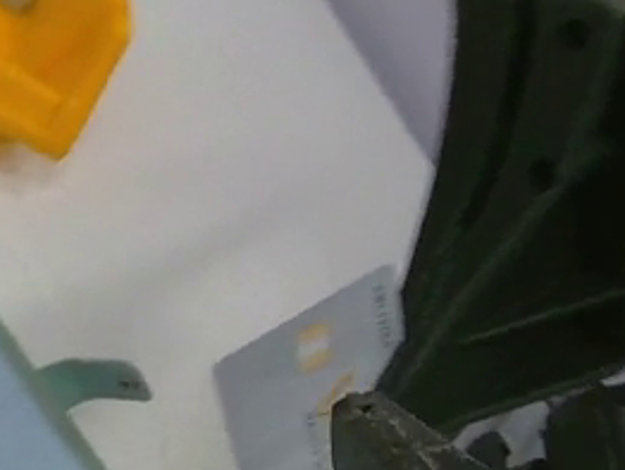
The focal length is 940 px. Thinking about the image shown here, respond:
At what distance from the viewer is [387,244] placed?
691 mm

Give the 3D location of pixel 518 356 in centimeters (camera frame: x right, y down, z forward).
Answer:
(5.3, 3.2, 25.2)

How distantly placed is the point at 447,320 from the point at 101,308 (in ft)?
0.809

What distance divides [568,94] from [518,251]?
38 millimetres

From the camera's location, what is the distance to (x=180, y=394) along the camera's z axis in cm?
45.1

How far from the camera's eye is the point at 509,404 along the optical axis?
0.253 meters

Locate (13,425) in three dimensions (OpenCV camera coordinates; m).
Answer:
(-0.111, 0.071, 0.333)

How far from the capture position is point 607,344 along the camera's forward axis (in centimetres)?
25.9

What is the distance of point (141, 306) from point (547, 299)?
25.7 cm

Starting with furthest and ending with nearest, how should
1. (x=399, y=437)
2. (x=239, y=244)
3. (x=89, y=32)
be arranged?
1. (x=239, y=244)
2. (x=89, y=32)
3. (x=399, y=437)

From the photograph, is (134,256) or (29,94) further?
(134,256)

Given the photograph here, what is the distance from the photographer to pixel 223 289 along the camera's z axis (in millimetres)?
517

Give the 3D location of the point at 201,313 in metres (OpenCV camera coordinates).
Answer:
(-0.059, 0.042, 0.495)

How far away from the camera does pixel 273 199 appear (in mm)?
603

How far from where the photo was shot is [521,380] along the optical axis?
0.835ft

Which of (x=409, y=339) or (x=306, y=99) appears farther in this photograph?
(x=306, y=99)

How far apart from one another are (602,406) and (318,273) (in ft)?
0.615

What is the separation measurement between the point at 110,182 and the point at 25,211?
2.64 inches

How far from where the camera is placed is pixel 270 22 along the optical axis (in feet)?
2.391

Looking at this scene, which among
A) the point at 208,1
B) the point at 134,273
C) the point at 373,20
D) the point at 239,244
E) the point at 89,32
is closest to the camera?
the point at 89,32

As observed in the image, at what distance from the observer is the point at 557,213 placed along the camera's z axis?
0.242 meters

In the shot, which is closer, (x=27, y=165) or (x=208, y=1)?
(x=27, y=165)

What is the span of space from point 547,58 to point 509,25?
14mm
